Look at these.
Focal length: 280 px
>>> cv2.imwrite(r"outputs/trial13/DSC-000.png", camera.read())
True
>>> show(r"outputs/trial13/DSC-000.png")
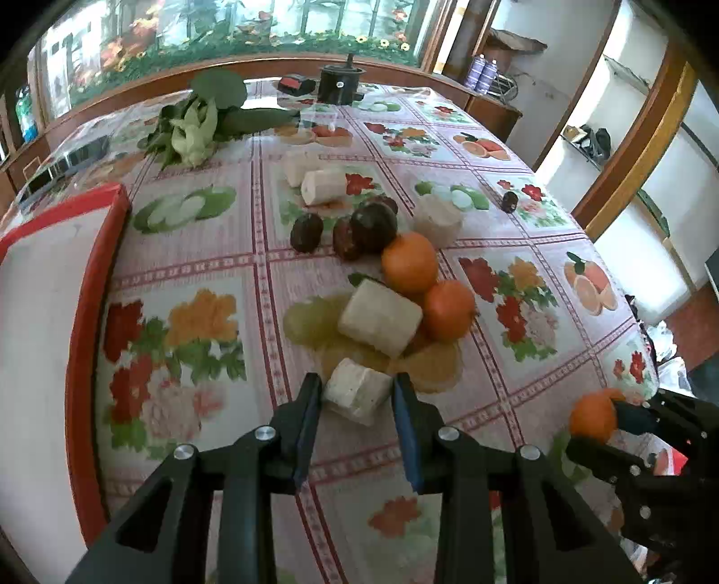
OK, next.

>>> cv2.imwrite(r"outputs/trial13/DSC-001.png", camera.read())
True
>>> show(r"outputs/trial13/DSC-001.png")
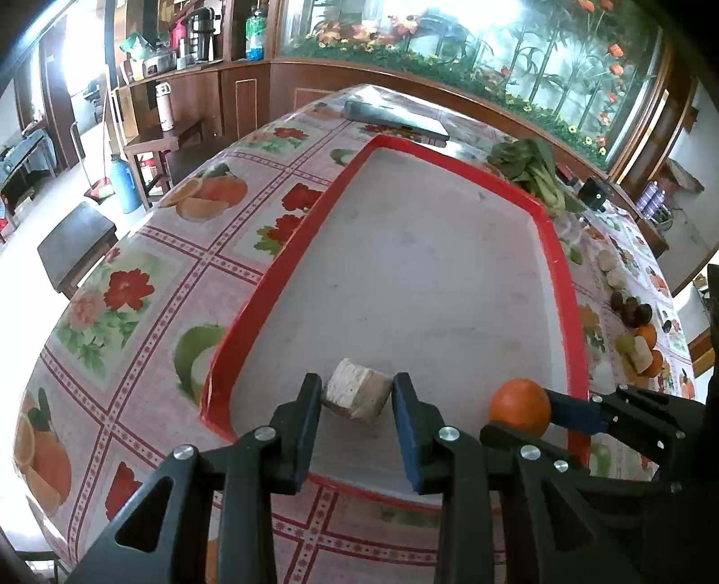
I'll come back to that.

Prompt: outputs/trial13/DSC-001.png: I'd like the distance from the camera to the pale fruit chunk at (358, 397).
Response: 0.104 m

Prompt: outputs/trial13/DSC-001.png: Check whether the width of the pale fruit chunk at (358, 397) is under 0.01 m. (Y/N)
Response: N

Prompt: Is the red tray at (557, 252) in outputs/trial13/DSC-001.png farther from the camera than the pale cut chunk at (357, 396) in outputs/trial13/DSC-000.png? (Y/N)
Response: Y

